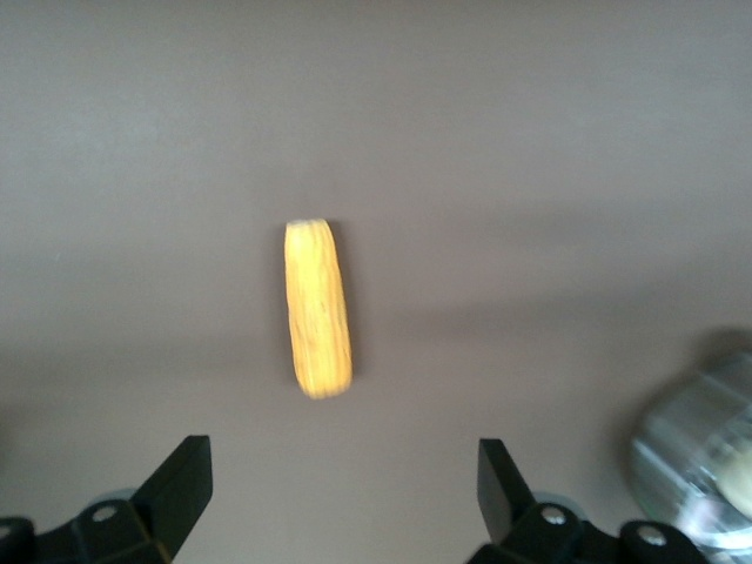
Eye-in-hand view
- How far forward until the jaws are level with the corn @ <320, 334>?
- 0.221 m or so.
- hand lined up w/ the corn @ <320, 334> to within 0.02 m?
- no
